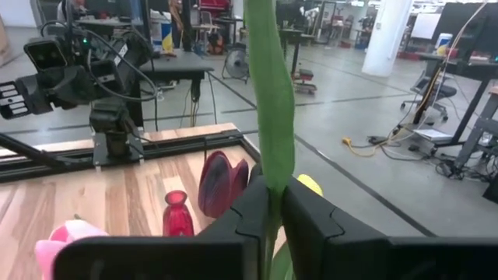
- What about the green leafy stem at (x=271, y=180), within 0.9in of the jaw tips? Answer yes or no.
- Yes.
